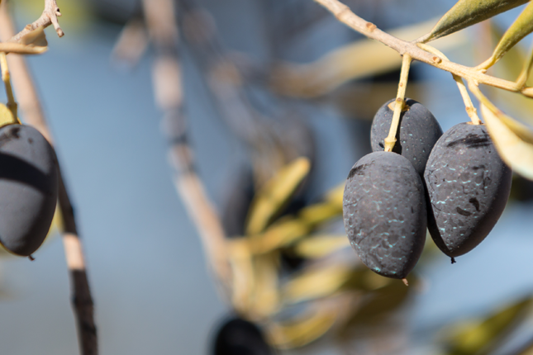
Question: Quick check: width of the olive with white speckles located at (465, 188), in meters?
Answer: 0.014 meters

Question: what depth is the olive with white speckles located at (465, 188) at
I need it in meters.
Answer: 0.127 meters

